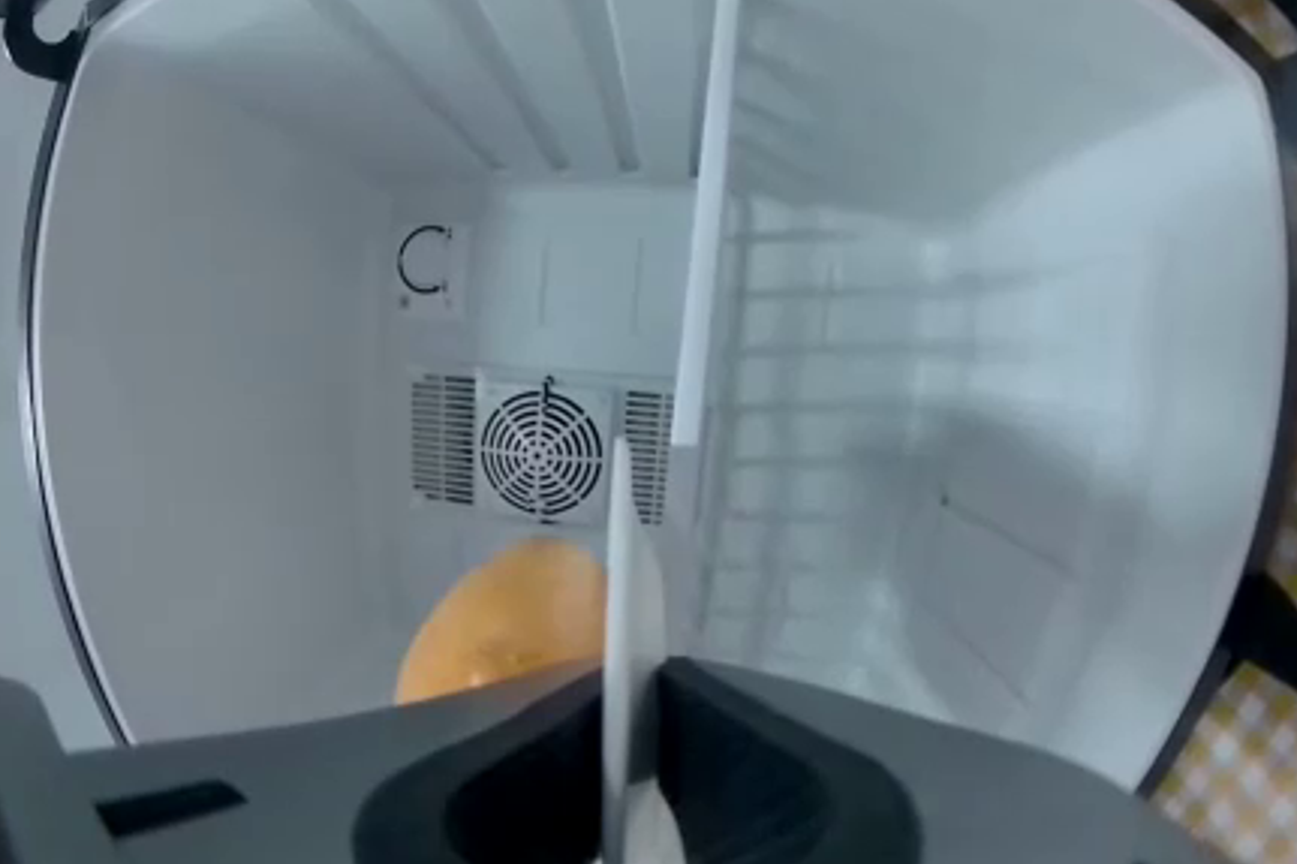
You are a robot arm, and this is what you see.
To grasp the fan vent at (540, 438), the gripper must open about 8 centimeters.
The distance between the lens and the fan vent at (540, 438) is 29 centimeters.
